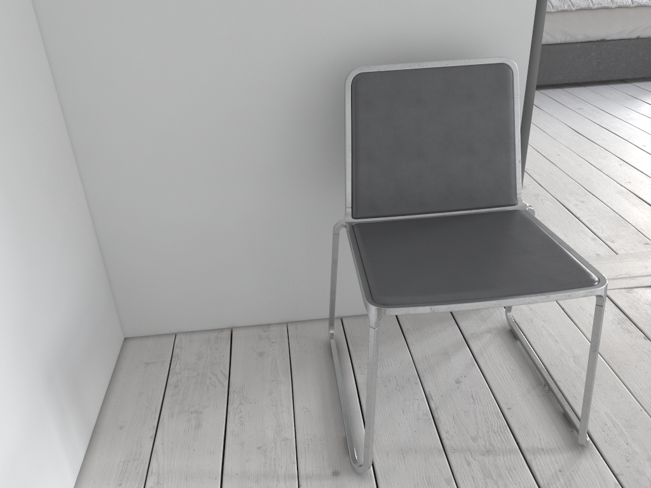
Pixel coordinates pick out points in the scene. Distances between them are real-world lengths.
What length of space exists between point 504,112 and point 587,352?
2.41ft

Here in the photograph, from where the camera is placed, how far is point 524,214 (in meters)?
1.39

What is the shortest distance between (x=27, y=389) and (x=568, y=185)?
2338 millimetres

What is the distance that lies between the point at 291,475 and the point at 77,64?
43.1 inches

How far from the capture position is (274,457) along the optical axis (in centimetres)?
133

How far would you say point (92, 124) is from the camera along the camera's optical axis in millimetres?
1431

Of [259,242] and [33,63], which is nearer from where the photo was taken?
[33,63]

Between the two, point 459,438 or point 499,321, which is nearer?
point 459,438

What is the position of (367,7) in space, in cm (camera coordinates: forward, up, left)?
(136, 57, -10)

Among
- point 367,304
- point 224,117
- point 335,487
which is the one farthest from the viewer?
point 224,117

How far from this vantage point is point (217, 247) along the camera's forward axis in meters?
1.64

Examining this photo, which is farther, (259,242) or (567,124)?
(567,124)

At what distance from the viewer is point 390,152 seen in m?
1.38

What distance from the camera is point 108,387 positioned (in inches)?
61.4

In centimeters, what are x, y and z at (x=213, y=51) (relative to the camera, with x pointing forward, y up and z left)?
(138, 47, 27)

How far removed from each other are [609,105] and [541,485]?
3149 millimetres

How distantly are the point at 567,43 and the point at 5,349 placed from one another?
157 inches

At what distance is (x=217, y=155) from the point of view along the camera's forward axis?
150cm

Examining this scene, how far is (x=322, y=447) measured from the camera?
135 cm

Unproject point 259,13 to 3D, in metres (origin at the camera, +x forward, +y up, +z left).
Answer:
(1.35, 0.55, 0.16)

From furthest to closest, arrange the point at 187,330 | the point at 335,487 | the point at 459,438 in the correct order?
the point at 187,330 > the point at 459,438 > the point at 335,487

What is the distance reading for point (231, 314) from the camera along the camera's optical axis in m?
1.75

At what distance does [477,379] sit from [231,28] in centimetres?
110
